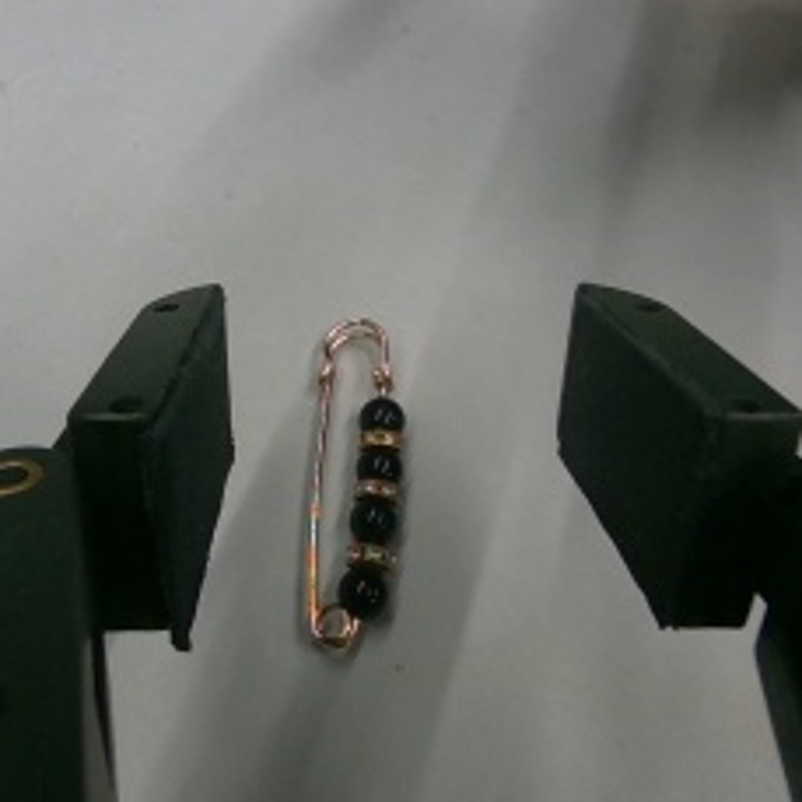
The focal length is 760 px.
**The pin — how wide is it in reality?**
Roughly 1.4 cm.

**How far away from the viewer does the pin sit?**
Roughly 11.3 cm.

